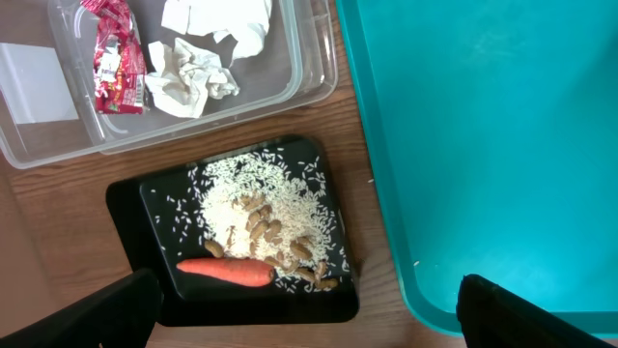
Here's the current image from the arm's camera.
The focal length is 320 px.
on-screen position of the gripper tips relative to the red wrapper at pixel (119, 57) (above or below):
below
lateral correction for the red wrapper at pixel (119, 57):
left
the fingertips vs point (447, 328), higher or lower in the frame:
higher
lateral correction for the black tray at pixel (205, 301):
left
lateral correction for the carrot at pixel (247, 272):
left
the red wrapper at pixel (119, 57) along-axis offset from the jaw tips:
27 centimetres
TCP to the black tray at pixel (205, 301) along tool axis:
22 centimetres
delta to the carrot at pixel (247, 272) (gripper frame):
left 7 centimetres / down 18 centimetres / forward 19 centimetres
